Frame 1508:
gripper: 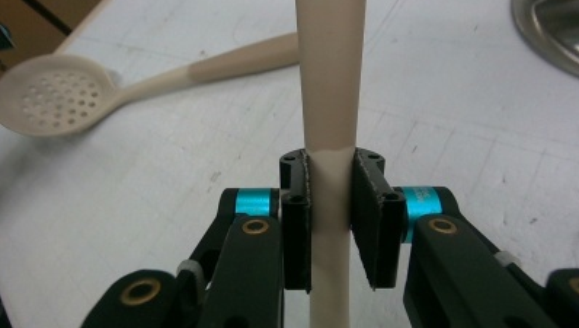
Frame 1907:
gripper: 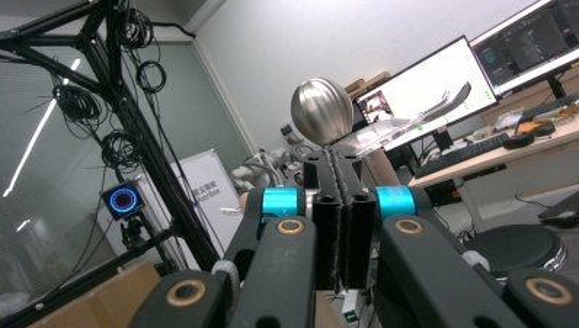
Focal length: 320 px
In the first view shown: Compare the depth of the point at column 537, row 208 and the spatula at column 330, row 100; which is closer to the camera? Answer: the spatula at column 330, row 100
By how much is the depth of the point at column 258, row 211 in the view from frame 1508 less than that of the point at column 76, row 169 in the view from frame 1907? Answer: 261.1 centimeters
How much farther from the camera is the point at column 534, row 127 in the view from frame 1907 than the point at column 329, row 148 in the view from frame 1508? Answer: 118.9 centimeters
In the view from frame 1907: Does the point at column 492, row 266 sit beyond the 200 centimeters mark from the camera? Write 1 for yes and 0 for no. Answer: 0
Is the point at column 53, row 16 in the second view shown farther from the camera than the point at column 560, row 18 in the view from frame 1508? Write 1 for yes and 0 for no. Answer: 1
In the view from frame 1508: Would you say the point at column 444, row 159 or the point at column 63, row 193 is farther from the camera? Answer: the point at column 63, row 193
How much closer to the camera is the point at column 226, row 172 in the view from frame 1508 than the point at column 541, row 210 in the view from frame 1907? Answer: 168.2 centimeters
